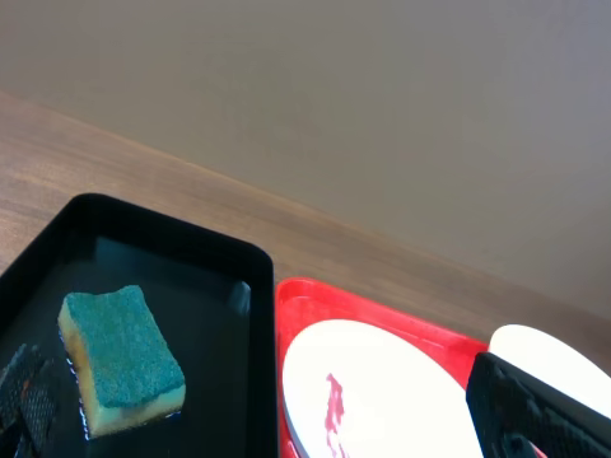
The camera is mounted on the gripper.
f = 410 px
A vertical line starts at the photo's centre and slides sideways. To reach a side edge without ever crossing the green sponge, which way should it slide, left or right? right
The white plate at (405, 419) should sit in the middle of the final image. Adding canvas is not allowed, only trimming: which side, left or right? left
